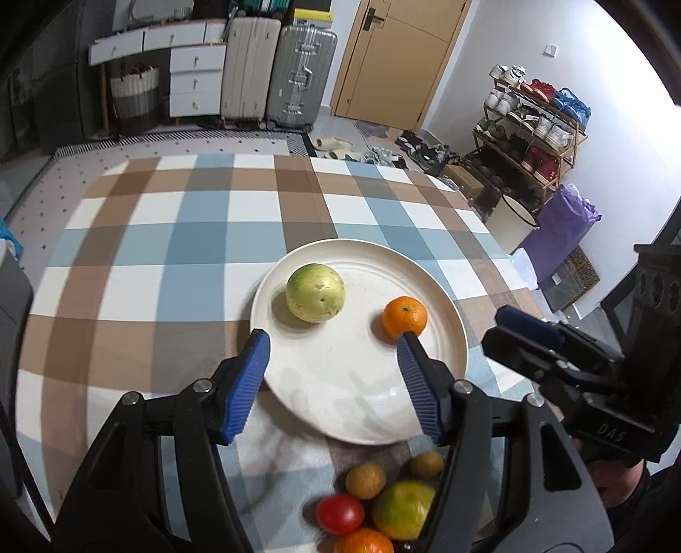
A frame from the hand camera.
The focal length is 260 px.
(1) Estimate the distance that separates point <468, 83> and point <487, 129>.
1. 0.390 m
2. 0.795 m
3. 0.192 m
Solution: 2
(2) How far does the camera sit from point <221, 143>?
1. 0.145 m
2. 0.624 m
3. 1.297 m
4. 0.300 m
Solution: 3
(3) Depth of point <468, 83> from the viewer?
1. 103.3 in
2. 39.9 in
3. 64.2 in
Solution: 3
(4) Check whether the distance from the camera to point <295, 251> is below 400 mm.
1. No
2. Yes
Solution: 2
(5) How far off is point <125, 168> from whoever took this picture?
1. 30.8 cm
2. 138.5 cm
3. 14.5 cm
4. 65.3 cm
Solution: 1
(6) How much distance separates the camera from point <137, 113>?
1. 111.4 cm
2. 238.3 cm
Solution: 1
